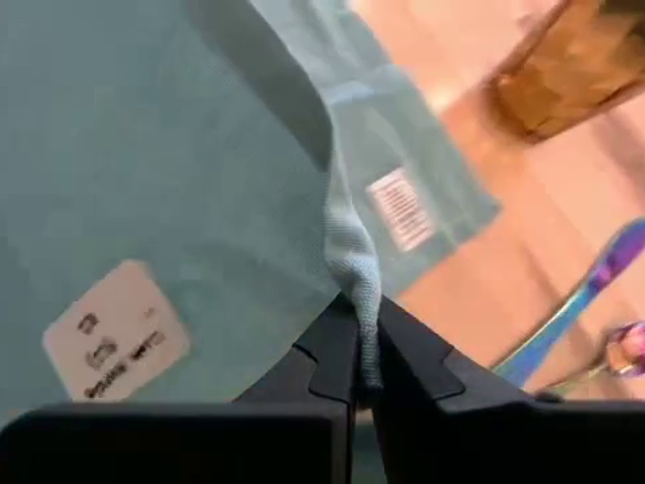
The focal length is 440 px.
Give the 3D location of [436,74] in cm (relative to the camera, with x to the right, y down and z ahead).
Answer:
(7.5, -11.0, 28.6)

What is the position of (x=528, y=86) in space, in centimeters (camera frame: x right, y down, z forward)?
(12.8, -9.6, 26.6)

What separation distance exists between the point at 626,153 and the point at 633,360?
0.168m

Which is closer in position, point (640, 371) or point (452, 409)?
point (452, 409)

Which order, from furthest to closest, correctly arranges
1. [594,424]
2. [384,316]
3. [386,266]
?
[386,266] → [384,316] → [594,424]

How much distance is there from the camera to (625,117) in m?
0.351

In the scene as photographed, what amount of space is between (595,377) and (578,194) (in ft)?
0.403

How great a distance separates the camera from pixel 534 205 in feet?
0.917

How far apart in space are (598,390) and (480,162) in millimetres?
155

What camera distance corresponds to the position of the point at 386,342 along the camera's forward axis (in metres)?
0.079

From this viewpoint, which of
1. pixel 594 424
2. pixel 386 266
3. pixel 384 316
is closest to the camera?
pixel 594 424

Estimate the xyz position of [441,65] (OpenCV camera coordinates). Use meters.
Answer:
(0.080, -0.119, 0.291)

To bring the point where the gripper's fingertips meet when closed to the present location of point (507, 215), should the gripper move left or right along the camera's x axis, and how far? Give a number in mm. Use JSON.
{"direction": "right", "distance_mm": 102}

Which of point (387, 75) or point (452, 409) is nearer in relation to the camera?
point (452, 409)

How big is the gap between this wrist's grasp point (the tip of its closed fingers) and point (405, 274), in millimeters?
125

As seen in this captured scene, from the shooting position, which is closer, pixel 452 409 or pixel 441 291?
pixel 452 409

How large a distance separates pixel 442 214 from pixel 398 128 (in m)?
0.058

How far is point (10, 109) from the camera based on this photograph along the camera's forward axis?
0.190 metres

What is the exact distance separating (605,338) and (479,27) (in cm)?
23.5

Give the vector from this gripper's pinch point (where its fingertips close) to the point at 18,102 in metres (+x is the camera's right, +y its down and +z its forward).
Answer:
(-0.146, -0.080, 0.083)

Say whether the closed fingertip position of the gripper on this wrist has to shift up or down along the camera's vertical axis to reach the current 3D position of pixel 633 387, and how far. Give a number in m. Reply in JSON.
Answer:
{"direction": "down", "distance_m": 0.071}

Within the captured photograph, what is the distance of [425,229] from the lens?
9.64 inches

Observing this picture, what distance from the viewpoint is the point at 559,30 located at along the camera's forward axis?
240 mm

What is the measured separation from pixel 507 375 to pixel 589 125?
0.215m

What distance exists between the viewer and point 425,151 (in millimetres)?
263

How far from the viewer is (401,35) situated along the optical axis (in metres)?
0.288

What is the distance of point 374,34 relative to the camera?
0.278 metres
